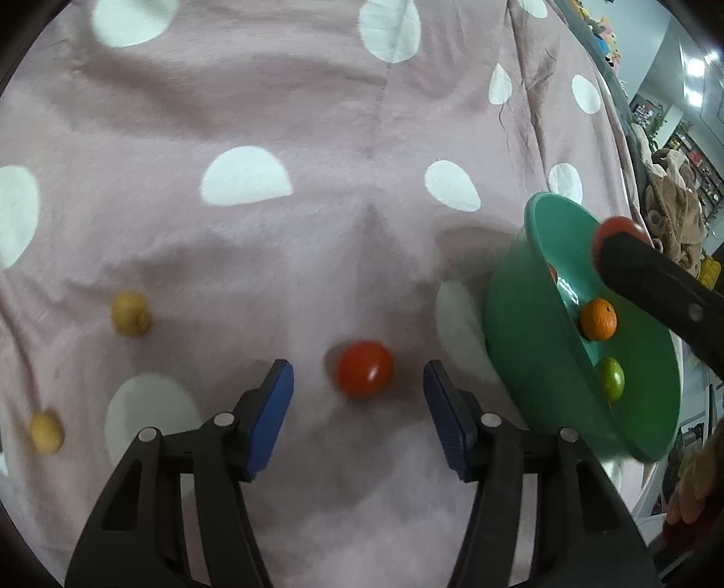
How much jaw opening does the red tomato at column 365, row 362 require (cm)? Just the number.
2.6
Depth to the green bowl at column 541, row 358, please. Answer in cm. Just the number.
10.0
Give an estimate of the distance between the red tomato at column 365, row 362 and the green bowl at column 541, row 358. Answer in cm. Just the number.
8.0
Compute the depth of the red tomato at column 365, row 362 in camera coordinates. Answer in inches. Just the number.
4.9
